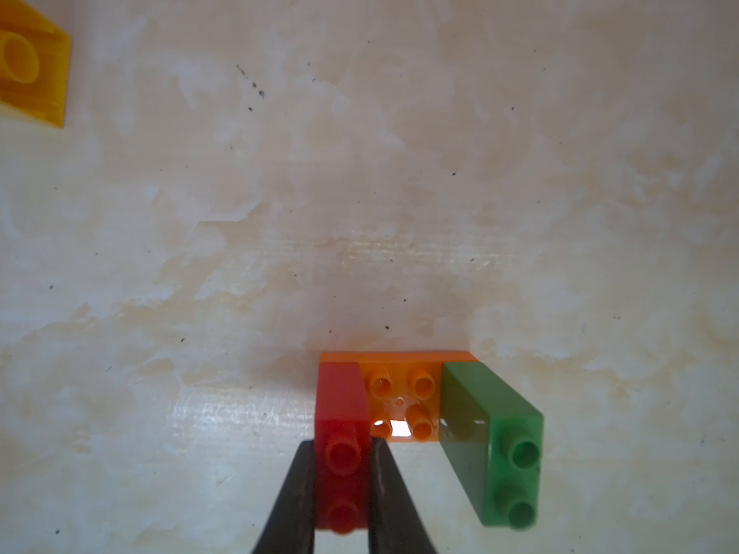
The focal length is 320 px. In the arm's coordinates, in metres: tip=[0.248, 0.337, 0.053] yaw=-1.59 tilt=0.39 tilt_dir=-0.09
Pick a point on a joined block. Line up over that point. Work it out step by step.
Joined block: at (341, 414)
Where the gripper would land: (340, 459)
Offset right in the image ≈ 0.000 m
Offset up in the image ≈ 0.018 m
Image right, in the arm's axes = (cos(yaw), sin(yaw)) = (cos(-1.59), sin(-1.59)) = (-0.019, -1.000)
Image up, in the arm's axes = (-sin(yaw), cos(yaw)) = (1.000, -0.019)
Move = offset right × image right + offset up × image up = 0.000 × (-0.019, -1.000) + 0.018 × (1.000, -0.019) = (0.018, 0.000) m
New position = tip + move = (0.248, 0.337) + (0.018, 0.000) = (0.266, 0.337) m
Distance to move = √(0.018² + 0.000²) = 0.018 m
Lined up to begin with (within 0.02 m)? 0.018 < 0.02, so yes
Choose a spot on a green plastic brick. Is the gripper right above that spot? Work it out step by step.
Green plastic brick: at (490, 436)
Where the gripper would land: (340, 459)
Offset right in the image ≈ 0.042 m
Offset up in the image ≈ 0.009 m
Image right, in the arm's axes = (cos(yaw), sin(yaw)) = (cos(-1.59), sin(-1.59)) = (-0.019, -1.000)
Image up, in the arm's axes = (-sin(yaw), cos(yaw)) = (1.000, -0.019)
Move = offset right × image right + offset up × image up = 0.042 × (-0.019, -1.000) + 0.009 × (1.000, -0.019) = (0.008, -0.042) m
New position = tip + move = (0.248, 0.337) + (0.008, -0.042) = (0.256, 0.295) m
Distance to move = √(0.008² + (-0.042)²) = 0.043 m
Lined up (within 0.02 m)? 0.043 ≥ 0.02, so no
